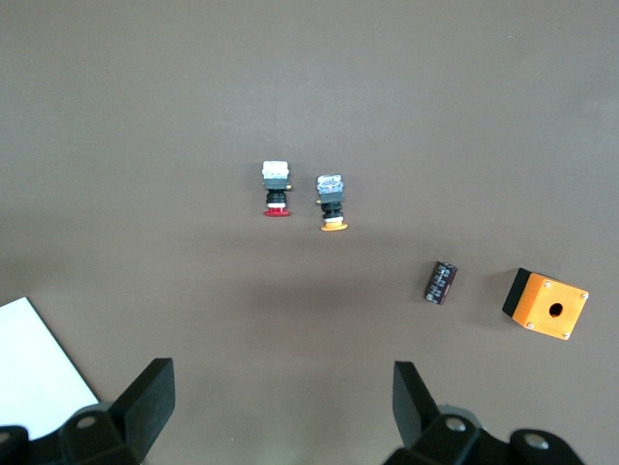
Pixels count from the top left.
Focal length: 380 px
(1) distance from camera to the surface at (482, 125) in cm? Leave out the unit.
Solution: 54.5
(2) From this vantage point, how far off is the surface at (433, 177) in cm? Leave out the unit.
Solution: 55.8
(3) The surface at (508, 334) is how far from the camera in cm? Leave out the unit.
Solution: 60.8
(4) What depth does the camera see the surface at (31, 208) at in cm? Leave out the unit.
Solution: 55.6
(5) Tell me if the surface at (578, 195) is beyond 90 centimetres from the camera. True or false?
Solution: False.
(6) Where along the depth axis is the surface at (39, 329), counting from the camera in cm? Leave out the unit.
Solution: 57.0
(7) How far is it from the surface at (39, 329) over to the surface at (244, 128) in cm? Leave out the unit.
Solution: 44.1
